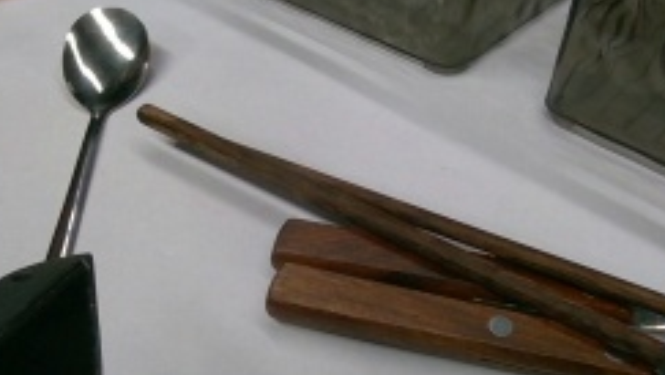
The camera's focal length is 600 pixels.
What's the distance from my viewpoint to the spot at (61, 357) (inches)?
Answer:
3.0 inches, roughly.
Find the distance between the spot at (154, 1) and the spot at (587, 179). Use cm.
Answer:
Looks like 22.4 centimeters.
